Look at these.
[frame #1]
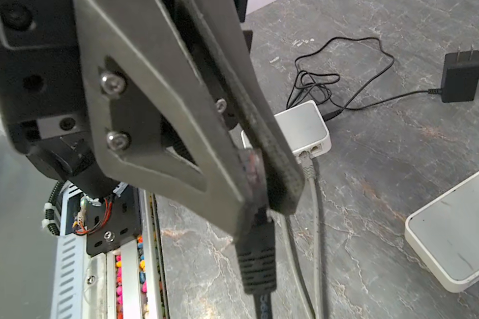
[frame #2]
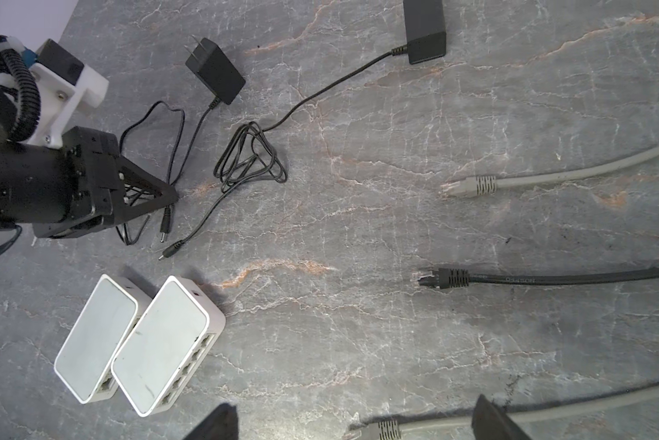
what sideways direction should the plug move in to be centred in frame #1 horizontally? left
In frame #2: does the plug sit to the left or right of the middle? left
